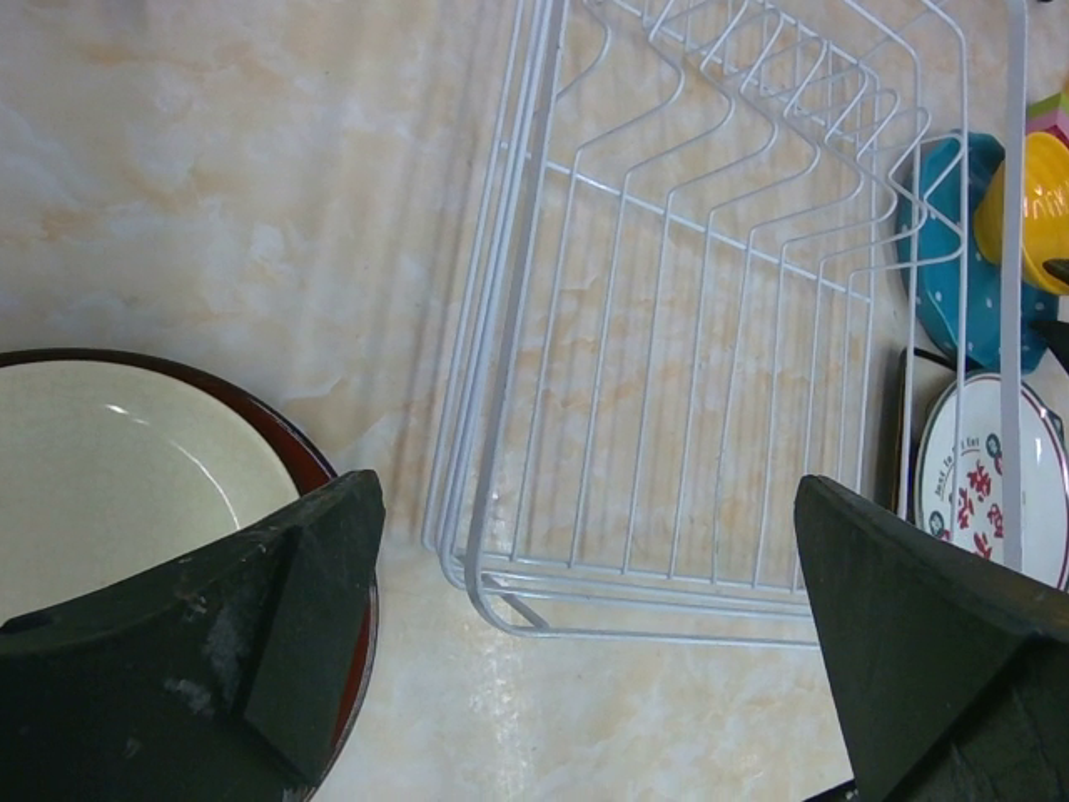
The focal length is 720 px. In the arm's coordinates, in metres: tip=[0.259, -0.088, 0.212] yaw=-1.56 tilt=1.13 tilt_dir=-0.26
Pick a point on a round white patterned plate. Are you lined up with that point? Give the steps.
Round white patterned plate: at (62, 472)
Going straight down, the gripper lands at: (357, 516)
Error right in the image ~ -0.108 m
Error up in the image ~ 0.012 m
Image right, in the arm's axes = (cos(yaw), sin(yaw)) = (cos(-1.56), sin(-1.56)) = (0.011, -1.000)
Image up, in the arm's axes = (-sin(yaw), cos(yaw)) = (1.000, 0.011)
Move = error right * image right + error up * image up = -0.108 * (0.011, -1.000) + 0.012 * (1.000, 0.011) = (0.011, 0.108) m
Target = tip + move = (0.259, -0.088) + (0.011, 0.108) = (0.270, 0.020) m
Distance to move = sqrt(0.011**2 + 0.108**2) = 0.109 m
Lined up (within 0.02 m)? 0.109 >= 0.02, so no
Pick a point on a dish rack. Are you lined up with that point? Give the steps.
Dish rack: at (687, 329)
Going straight down, the gripper lands at: (357, 516)
Error right in the image ~ 0.182 m
Error up in the image ~ 0.112 m
Image right, in the arm's axes = (cos(yaw), sin(yaw)) = (cos(-1.56), sin(-1.56)) = (0.011, -1.000)
Image up, in the arm's axes = (-sin(yaw), cos(yaw)) = (1.000, 0.011)
Move = error right * image right + error up * image up = 0.182 * (0.011, -1.000) + 0.112 * (1.000, 0.011) = (0.114, -0.181) m
Target = tip + move = (0.259, -0.088) + (0.114, -0.181) = (0.373, -0.269) m
Distance to move = sqrt(0.114**2 + (-0.181)**2) = 0.214 m
Lined up (within 0.02 m)? 0.214 >= 0.02, so no
